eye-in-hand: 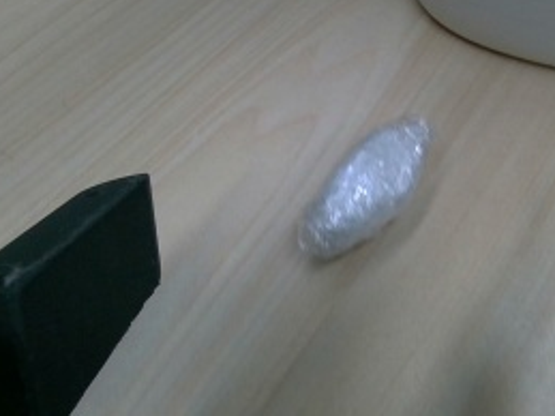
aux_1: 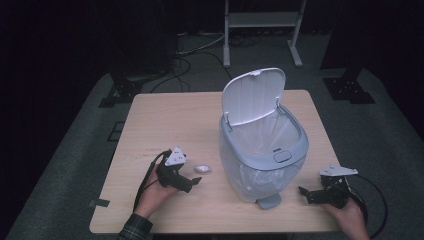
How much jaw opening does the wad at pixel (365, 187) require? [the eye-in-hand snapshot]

2.4 centimeters

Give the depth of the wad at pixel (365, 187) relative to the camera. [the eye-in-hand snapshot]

14.3 centimeters

